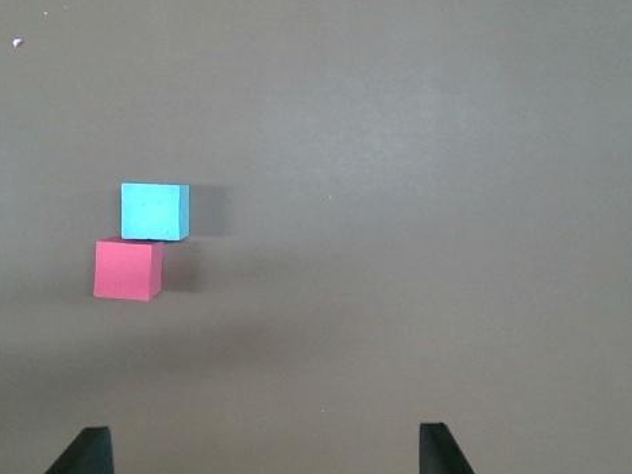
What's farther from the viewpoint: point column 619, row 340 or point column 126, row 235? point column 619, row 340
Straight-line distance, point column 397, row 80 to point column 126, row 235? 34.6 centimeters
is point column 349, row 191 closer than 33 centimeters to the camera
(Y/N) N
